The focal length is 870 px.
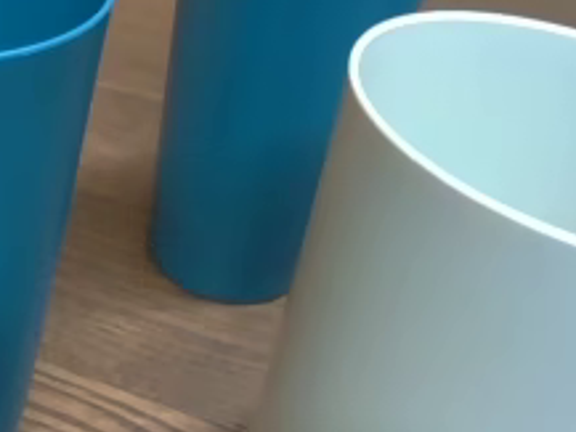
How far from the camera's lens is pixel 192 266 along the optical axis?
1.158 feet

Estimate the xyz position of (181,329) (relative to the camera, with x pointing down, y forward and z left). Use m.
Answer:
(0.045, 0.341, 0.042)

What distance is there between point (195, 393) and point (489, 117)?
0.15 metres

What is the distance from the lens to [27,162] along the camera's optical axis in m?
0.17

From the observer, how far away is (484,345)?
164 mm

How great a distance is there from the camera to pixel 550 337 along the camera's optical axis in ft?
0.52

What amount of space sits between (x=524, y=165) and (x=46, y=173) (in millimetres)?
119

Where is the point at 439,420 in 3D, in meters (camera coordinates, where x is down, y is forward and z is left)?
(0.038, 0.176, -0.027)

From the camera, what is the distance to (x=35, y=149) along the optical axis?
0.17 metres

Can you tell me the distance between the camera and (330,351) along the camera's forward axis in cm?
18.8

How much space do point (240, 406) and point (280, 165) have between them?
0.290 ft

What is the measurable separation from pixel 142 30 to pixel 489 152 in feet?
1.17

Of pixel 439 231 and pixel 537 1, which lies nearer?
pixel 439 231

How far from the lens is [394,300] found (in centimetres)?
17.0

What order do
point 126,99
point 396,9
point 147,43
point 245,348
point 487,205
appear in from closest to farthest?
1. point 487,205
2. point 396,9
3. point 245,348
4. point 126,99
5. point 147,43

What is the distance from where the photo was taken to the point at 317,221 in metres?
0.19

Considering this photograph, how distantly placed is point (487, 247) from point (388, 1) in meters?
0.15

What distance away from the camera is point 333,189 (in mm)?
181

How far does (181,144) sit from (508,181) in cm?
13.5

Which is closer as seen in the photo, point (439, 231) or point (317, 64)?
point (439, 231)

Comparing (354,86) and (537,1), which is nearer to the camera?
(354,86)

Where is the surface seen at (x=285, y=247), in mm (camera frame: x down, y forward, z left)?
(12, 346, 3)

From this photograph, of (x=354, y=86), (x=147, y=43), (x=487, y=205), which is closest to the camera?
(x=487, y=205)
